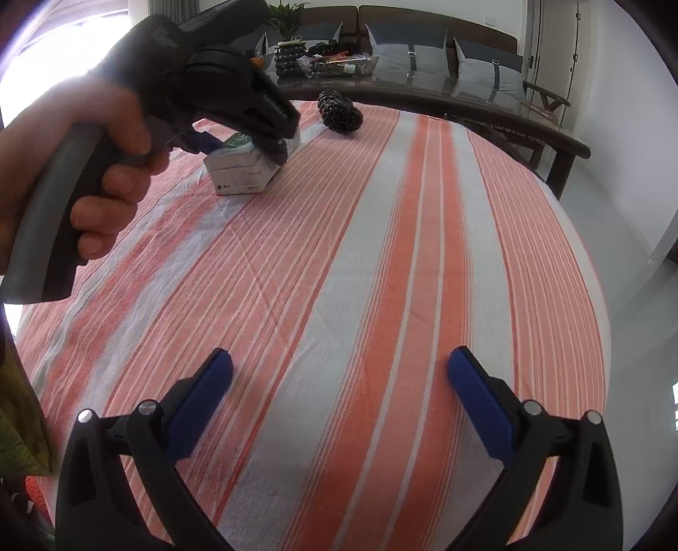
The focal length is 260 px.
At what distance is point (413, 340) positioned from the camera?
11.8 centimetres

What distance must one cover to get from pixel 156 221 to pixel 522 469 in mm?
270

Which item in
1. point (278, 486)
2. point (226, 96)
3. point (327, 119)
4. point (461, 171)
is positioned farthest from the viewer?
point (327, 119)

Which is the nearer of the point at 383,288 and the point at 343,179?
the point at 383,288

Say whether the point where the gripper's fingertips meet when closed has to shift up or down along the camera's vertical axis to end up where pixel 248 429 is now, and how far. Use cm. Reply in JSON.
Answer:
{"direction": "down", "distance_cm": 2.5}

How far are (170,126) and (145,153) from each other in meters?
0.02

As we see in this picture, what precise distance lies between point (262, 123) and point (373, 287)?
11.7cm

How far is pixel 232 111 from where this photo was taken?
0.368 feet

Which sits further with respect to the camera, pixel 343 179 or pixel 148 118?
pixel 343 179

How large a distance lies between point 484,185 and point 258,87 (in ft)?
0.71

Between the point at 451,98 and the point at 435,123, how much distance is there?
7.39 inches

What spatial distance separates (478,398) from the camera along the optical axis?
79 mm

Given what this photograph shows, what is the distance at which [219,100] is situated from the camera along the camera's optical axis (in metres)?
0.10

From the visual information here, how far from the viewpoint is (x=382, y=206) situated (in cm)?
18.4

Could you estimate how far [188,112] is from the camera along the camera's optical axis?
0.09 metres

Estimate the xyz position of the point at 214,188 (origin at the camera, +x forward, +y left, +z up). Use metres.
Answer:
(0.210, 0.115, 0.086)

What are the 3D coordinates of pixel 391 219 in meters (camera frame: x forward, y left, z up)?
(0.174, -0.037, 0.043)

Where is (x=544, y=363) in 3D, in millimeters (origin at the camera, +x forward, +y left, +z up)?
(103, -111, -44)

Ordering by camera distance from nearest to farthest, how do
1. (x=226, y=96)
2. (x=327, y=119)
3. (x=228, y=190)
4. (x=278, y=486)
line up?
(x=278, y=486) → (x=226, y=96) → (x=228, y=190) → (x=327, y=119)

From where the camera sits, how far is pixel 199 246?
160 millimetres

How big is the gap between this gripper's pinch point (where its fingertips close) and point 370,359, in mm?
22

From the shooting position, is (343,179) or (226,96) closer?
(226,96)

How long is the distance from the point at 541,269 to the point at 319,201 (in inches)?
6.82

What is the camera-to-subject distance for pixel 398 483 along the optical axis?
77 mm

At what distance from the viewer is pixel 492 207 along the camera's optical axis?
191 mm

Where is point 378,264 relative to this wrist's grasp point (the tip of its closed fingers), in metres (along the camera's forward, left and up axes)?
(0.018, -0.022, 0.046)

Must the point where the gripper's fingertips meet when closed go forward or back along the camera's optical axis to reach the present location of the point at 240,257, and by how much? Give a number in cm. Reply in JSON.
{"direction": "forward", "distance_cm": 2.4}
